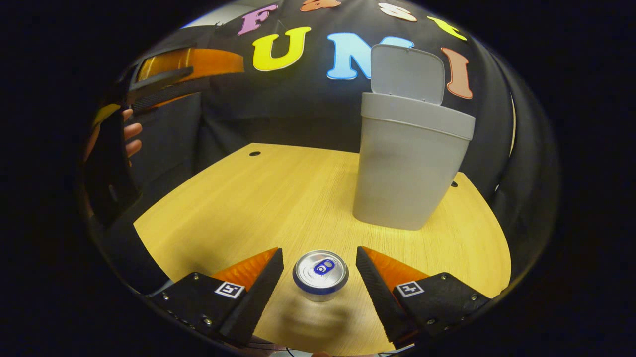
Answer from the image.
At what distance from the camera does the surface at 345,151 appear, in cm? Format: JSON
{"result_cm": 66.4}
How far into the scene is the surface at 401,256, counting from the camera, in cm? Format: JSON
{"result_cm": 23.5}
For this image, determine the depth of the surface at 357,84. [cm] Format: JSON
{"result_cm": 45.7}
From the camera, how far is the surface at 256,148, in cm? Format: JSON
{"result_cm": 69.2}
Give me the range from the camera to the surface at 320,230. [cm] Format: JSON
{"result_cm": 30.1}
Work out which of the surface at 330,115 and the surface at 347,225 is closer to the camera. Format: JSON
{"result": "surface at 347,225"}
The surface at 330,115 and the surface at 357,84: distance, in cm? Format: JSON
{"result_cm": 18.4}
